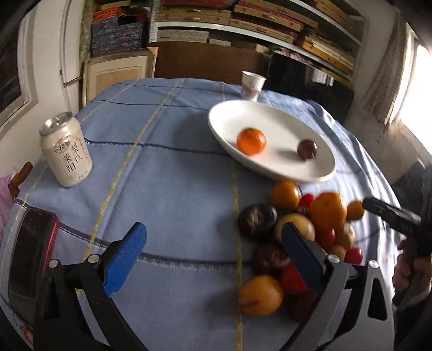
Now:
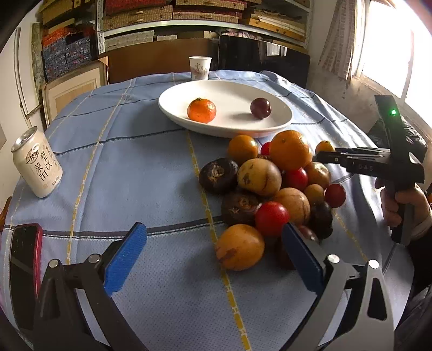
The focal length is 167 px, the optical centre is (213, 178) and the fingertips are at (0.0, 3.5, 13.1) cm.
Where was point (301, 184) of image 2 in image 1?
[328, 243]
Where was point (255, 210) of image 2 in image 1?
[284, 266]
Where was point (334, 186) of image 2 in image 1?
[354, 250]
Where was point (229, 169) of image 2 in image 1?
[269, 218]
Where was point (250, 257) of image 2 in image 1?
[267, 308]
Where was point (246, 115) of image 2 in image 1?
[292, 154]
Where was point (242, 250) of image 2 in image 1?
[264, 302]
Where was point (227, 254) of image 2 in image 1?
[249, 303]
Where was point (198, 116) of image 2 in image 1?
[247, 147]
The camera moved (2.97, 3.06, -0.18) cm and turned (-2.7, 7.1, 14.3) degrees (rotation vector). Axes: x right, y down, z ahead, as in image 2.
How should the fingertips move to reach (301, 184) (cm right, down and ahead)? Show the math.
Match in image 1: (328, 243)
Lens distortion: too large to triangulate
Depth ~ 17.5 cm
Right of the camera ~ 10.3 cm
Down from the camera ~ 0.7 cm
Offset = (right, down, depth) - fingertips = (10.3, 0.7, 17.5) - (0.0, 3.5, 13.1) = (10.3, -2.8, 4.4) cm
Between the fingers? no
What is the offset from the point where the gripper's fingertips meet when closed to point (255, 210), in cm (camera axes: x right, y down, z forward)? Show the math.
Match in image 1: (284, 266)
Lens distortion: too large to triangulate
Depth ~ 14.8 cm
Right of the camera ~ 3.8 cm
Down from the camera ~ 3.0 cm
Offset = (right, down, depth) - fingertips = (3.8, 3.0, 14.8) - (0.0, 3.5, 13.1) = (3.8, -0.5, 1.7) cm
Between the fingers? no
